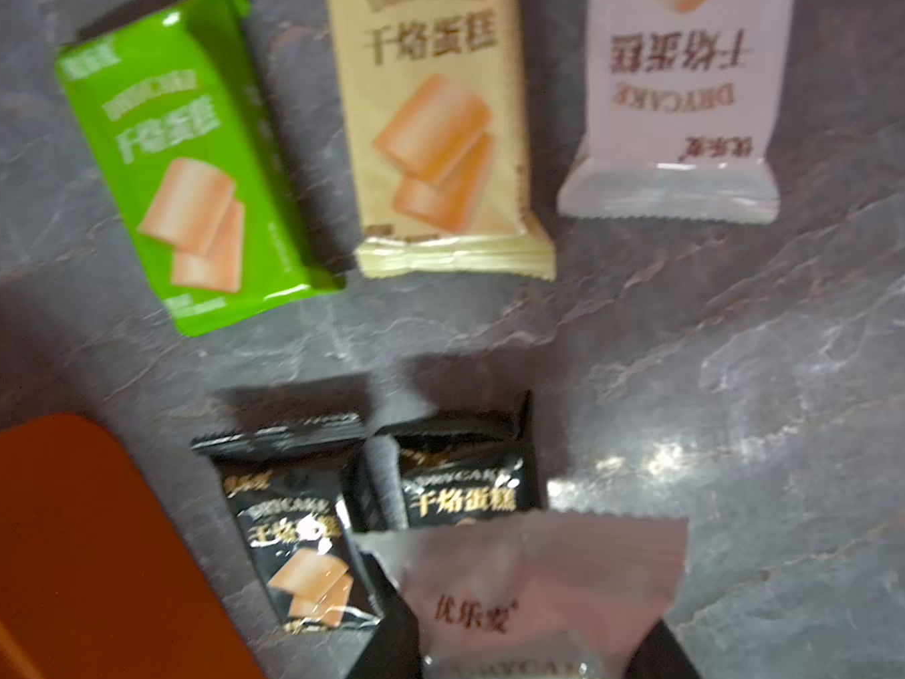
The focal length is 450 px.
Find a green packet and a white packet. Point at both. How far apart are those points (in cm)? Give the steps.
Green packet: at (157, 81), depth ≈ 11.0 cm
White packet: at (687, 29), depth ≈ 9.9 cm
Offset across the image ≈ 12.6 cm
Depth offset = 11.0 − 9.9 = 1.1 cm
Distance = √(offset across the image² + depth offset²) = √(12.6² + 1.1²) = 12.6 cm
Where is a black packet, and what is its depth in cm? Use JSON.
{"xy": [291, 472], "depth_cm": 14.1}
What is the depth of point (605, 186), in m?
0.11
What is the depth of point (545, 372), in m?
0.14
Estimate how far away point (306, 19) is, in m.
0.12
